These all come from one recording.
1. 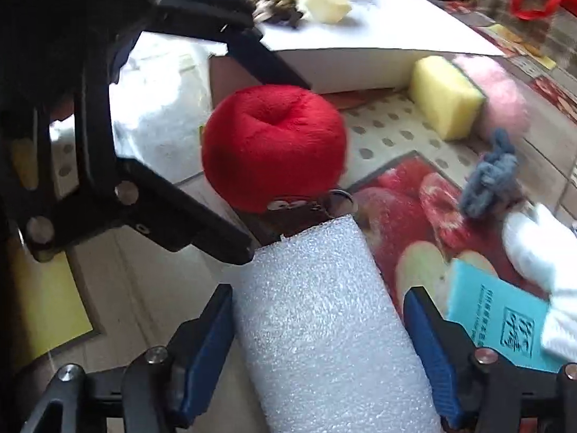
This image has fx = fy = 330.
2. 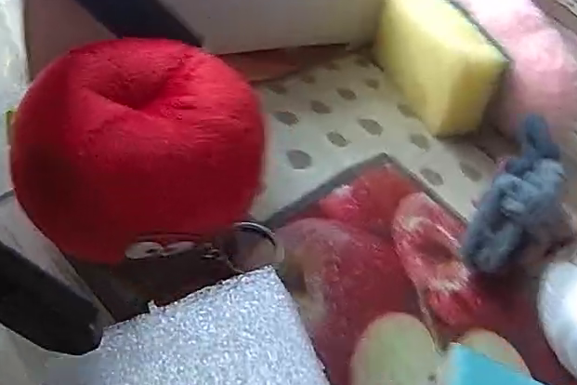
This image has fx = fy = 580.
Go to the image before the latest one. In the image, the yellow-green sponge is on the right.
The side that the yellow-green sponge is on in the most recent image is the right.
